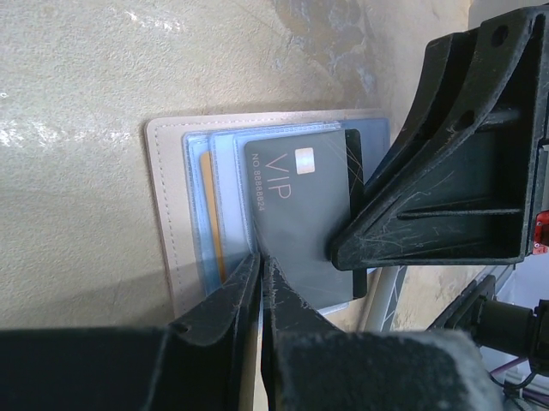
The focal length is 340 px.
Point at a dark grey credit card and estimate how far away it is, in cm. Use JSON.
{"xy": [302, 175], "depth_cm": 15.0}
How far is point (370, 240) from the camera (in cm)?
14.8
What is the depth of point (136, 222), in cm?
12.3
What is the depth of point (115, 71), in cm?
11.3
